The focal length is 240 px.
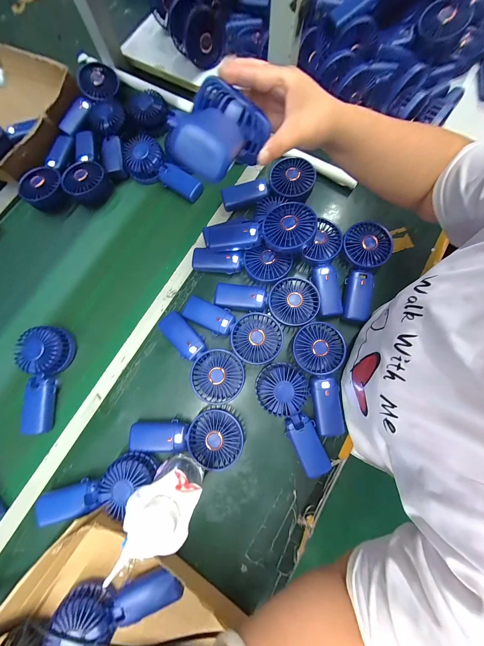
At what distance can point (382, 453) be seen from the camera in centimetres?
28.9

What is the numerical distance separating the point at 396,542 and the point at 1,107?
3.529ft

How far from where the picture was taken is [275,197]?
448 millimetres

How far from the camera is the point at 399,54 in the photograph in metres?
0.476

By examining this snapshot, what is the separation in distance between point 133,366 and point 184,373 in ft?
0.302

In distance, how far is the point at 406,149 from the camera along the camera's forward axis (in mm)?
316

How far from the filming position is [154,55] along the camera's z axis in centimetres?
56.7

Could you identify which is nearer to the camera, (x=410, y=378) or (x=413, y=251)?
(x=410, y=378)

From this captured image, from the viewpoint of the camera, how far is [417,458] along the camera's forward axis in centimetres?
21.2

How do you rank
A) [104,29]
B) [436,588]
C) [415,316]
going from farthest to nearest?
1. [104,29]
2. [415,316]
3. [436,588]

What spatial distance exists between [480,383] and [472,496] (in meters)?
0.082

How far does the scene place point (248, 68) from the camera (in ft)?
0.777

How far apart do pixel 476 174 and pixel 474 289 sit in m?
0.160

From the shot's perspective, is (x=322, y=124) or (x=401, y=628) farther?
(x=322, y=124)

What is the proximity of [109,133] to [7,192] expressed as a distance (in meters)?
0.254

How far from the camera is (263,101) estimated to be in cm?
26.9

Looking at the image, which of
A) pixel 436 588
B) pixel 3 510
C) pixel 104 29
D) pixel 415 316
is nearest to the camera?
pixel 436 588

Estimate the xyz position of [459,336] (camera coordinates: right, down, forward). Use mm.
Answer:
(193, 12, 209)

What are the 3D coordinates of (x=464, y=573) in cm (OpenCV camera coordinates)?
(15.3, 17.3, 16.3)

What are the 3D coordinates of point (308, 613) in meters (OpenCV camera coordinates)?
(0.068, 0.296, 0.241)

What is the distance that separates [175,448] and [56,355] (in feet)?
0.856

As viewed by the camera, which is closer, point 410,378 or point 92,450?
point 410,378

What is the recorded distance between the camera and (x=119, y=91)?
55.4cm
